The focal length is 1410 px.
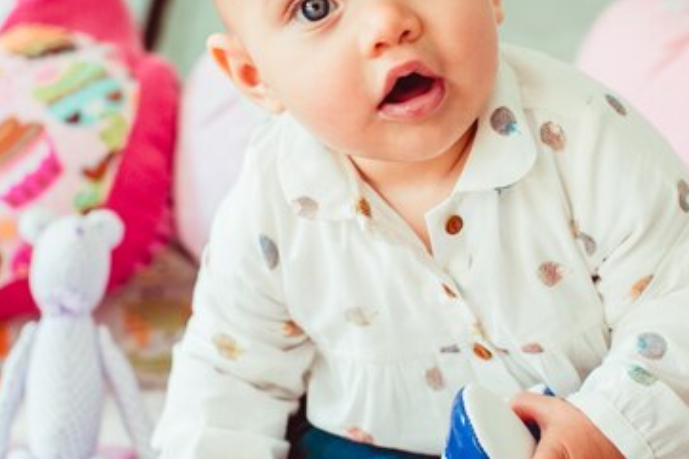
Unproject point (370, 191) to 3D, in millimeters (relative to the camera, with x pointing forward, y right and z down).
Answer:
(981, 18, -27)

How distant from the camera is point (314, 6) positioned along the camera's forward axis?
2.91ft

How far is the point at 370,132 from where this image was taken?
2.94 ft

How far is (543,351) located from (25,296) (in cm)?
59

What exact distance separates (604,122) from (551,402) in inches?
8.3

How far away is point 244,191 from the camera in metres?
1.03

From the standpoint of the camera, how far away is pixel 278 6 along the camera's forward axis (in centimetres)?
89

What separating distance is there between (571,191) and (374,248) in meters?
0.14

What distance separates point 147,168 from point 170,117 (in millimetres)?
81

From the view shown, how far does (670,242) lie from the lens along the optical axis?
930mm

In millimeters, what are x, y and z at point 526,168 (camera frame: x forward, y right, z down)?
(934, 121, -41)

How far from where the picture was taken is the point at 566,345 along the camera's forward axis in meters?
0.96

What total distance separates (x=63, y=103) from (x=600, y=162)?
65 cm

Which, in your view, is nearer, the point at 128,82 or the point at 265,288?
the point at 265,288

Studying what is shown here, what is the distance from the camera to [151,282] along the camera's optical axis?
4.75 ft

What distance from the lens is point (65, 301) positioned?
114cm

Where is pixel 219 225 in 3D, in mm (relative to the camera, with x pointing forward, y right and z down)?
(1045, -92, -3)

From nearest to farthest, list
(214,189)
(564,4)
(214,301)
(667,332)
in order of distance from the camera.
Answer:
(667,332) → (214,301) → (214,189) → (564,4)

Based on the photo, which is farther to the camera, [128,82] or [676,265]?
[128,82]

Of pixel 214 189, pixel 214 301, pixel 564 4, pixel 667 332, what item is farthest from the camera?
pixel 564 4

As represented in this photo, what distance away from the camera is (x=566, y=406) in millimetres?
842

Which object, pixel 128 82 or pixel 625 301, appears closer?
pixel 625 301

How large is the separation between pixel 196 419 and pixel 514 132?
0.31 metres
